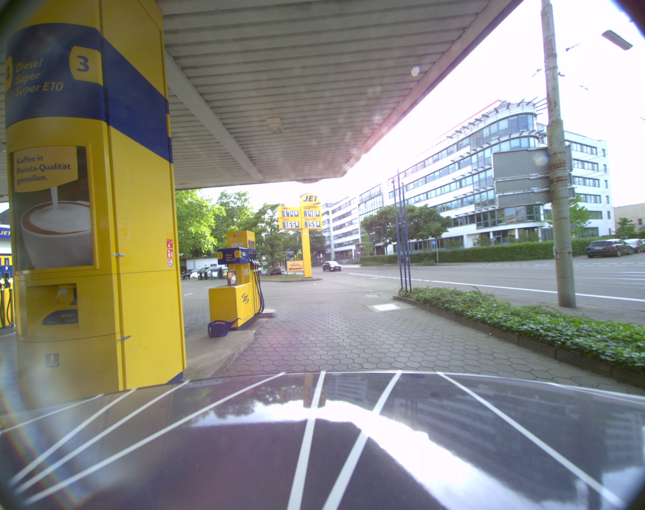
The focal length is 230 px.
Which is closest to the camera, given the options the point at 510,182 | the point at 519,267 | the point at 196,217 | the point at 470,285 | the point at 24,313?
the point at 24,313

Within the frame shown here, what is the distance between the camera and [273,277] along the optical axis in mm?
24957

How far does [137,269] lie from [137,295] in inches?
9.8

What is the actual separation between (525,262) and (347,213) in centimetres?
5389

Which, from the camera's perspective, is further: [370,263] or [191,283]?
[370,263]

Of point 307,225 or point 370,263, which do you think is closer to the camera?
point 307,225

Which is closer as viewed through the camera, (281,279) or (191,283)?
(281,279)

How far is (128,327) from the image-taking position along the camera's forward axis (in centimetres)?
207

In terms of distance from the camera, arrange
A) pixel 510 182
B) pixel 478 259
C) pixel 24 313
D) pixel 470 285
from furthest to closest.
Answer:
1. pixel 478 259
2. pixel 470 285
3. pixel 510 182
4. pixel 24 313

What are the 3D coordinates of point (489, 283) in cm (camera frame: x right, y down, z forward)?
(883, 138, 1208)

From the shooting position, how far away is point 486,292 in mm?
9957

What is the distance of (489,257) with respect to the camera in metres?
26.2

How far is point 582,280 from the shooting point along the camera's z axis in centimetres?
1079

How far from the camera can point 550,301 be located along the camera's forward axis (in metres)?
7.60

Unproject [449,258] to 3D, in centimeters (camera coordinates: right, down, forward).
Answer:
(1728, 11, 3120)

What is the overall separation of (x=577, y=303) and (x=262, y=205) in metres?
26.2

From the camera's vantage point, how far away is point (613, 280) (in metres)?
10.3

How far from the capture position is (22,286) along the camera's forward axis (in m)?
1.75

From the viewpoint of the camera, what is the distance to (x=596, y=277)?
37.6 feet

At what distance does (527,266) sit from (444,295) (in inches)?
766

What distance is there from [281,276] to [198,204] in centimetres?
2130

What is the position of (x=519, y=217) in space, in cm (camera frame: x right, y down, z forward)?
(2701, -546, 3119)

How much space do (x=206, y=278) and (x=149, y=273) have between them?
2792cm
